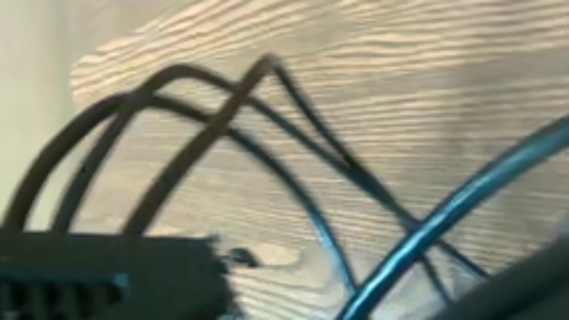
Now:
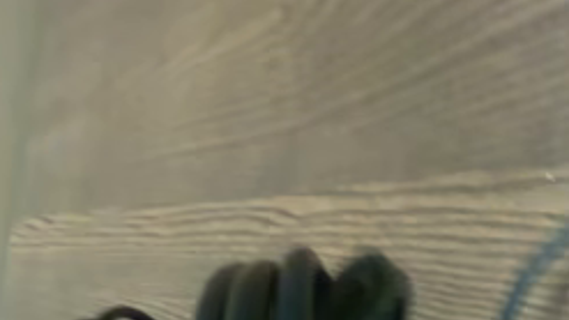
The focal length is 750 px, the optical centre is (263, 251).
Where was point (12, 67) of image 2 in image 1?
out of view
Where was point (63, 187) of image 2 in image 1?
[104, 14]
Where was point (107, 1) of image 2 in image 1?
out of view
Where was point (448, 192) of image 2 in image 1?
out of view
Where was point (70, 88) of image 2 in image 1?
out of view
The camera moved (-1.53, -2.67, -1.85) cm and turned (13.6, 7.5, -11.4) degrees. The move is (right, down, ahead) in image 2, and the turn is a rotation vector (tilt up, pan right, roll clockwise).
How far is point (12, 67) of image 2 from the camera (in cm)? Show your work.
Same point in image 1: out of view, so can't triangulate
Depth by eye ≈ 86.1 cm
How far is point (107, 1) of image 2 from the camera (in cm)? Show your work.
Same point in image 1: out of view, so can't triangulate
Depth by eye ≈ 72.1 cm
